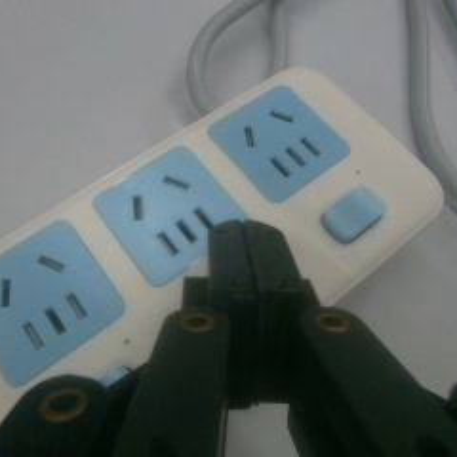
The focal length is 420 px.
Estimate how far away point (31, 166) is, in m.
0.16
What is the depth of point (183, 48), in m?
0.18
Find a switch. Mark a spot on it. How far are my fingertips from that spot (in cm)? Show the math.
Where the fingertips would meet: at (237, 252), depth: about 11.2 cm
Switch: at (351, 216), depth: about 12.0 cm
Ahead = object depth - fingertip depth = 12.0 - 11.2 = 0.8 cm
Right of the fingertips: about 3.4 cm
Down from the fingertips: about -1.0 cm
Total distance = sqrt(ahead^2 + right^2 + down^2) = sqrt(0.8^2 + 3.4^2 + (-1.0)^2) = 3.6 cm
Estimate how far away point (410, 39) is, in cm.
19.0
